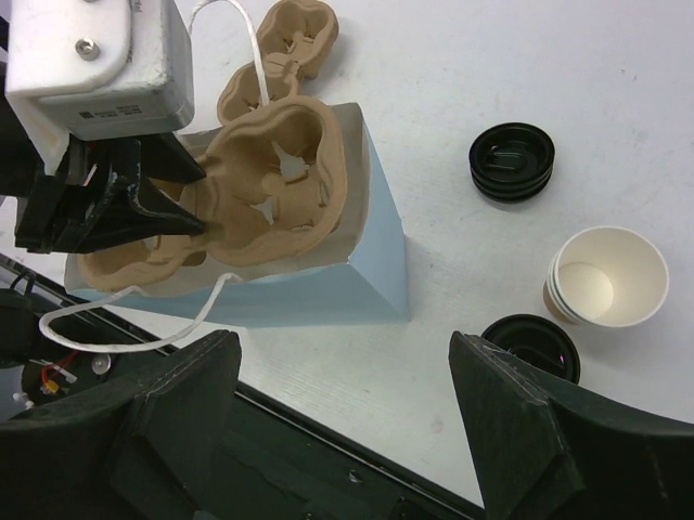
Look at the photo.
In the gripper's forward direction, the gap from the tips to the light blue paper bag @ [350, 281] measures 0.095 metres.
